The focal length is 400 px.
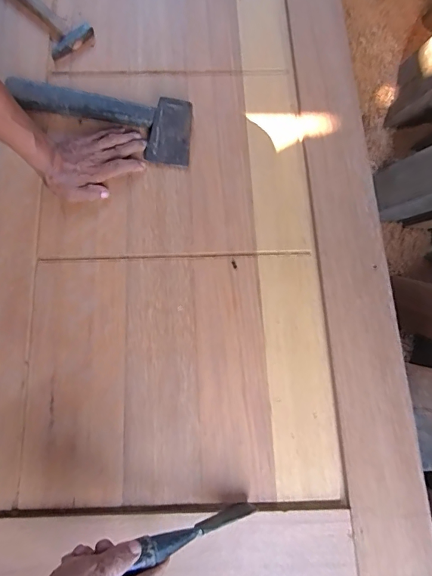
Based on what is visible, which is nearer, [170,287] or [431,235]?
[170,287]

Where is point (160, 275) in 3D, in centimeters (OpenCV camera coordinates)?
(-8.8, -2.0, 62.9)

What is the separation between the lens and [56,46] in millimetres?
709

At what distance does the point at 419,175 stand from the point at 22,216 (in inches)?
28.55

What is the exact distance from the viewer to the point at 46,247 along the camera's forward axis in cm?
62.4

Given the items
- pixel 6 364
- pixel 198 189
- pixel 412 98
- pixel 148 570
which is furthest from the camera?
pixel 412 98

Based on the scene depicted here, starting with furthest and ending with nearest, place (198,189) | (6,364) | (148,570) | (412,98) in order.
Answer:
1. (412,98)
2. (198,189)
3. (6,364)
4. (148,570)

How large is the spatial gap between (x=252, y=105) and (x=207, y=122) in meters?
0.09

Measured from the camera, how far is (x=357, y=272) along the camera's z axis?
0.64 metres

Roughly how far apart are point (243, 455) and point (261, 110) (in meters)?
0.57

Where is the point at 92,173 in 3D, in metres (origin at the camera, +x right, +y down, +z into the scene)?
(-0.201, -0.186, 0.634)

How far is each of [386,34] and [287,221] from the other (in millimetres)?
606

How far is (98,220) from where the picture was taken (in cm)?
64.8

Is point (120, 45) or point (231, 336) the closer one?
point (231, 336)

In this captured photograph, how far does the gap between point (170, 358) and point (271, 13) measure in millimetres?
684

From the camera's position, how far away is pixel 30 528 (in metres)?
0.53

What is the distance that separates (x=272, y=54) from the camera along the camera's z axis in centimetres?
75.4

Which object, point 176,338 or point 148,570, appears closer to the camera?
point 148,570

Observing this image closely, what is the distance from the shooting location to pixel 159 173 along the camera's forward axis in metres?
0.67

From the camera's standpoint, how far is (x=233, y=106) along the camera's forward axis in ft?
2.35

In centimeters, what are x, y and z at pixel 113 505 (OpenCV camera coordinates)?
(-13.9, 29.1, 54.4)

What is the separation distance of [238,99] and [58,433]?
2.044 feet

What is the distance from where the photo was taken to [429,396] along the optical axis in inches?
27.33
